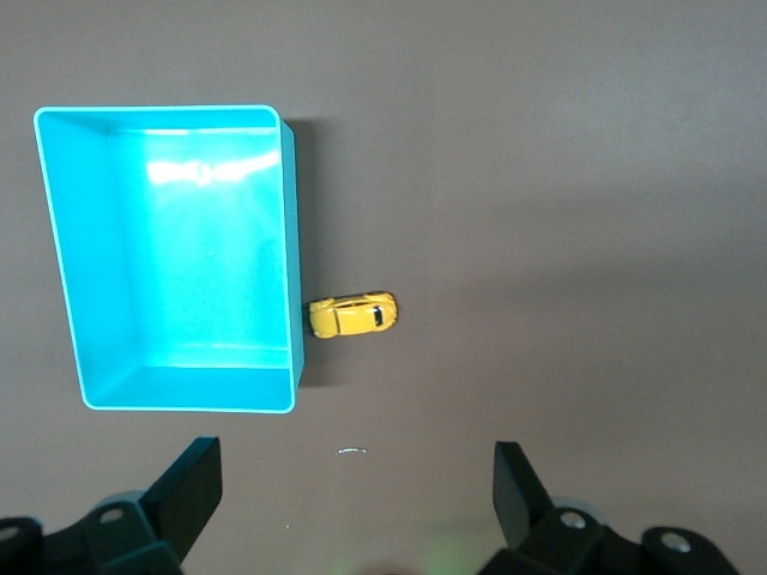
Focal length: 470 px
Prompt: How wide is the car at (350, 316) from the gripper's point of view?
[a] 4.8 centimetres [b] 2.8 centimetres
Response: a

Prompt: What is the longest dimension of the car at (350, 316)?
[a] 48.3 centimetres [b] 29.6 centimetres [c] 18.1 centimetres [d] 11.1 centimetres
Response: d

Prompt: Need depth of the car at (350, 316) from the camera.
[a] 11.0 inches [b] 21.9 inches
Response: b

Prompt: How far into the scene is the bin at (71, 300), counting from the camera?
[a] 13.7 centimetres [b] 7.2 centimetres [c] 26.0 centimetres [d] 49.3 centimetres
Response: d

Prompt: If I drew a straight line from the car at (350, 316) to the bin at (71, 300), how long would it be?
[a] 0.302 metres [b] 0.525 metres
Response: a

